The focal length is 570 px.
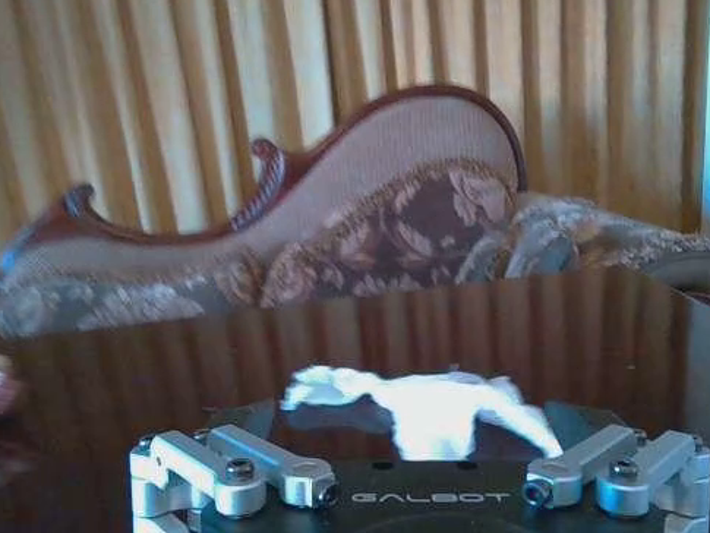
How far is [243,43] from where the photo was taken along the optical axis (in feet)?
7.18

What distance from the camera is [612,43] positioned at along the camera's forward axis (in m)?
2.29

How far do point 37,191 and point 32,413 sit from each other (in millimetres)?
2107

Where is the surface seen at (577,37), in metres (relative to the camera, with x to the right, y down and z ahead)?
(0.903, -0.930, 2.288)

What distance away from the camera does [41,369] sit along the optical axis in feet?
1.81

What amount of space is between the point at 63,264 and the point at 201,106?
85.9cm

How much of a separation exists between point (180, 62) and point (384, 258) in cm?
122.0

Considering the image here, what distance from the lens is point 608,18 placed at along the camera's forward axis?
7.442 feet

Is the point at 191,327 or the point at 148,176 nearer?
the point at 191,327

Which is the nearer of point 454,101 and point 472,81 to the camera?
point 454,101

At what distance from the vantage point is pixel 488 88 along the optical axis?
231.7cm

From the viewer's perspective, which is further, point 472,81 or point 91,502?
point 472,81

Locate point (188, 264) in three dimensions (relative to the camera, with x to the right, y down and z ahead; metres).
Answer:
(-0.485, -0.006, 1.700)

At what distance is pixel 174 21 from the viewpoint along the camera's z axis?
84.89 inches

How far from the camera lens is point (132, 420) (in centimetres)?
43.5

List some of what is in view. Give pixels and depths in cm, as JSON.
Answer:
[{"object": "largest scrap", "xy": [417, 403], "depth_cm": 37.8}]

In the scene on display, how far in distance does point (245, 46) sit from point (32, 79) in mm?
792

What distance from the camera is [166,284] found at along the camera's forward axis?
161.8 cm
